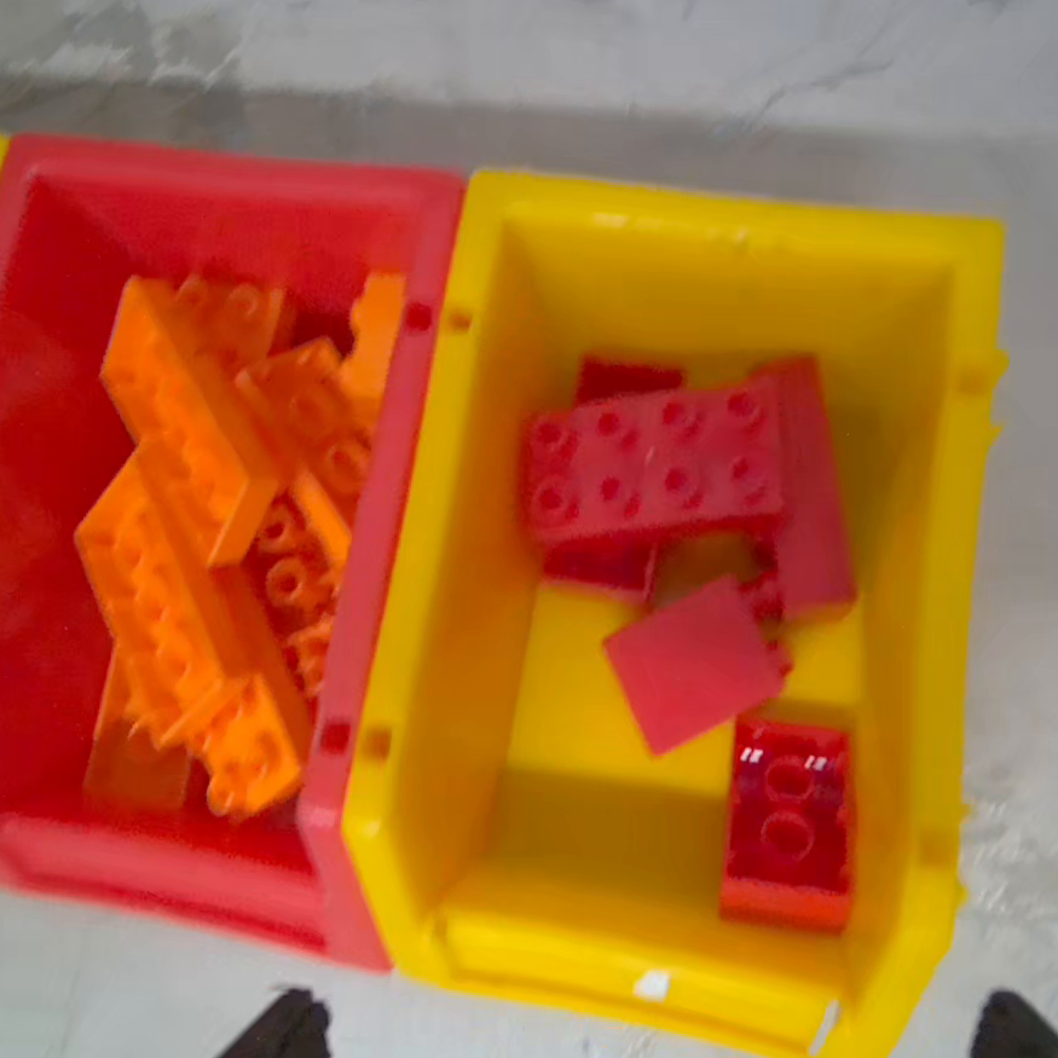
To reach the orange lego near (166, 376), the yellow bin near (536, 844) would have to move horizontally in the image, toward the left.
the on-screen vertical direction for getting the orange lego near (166, 376) to the yellow bin near (536, 844) is down
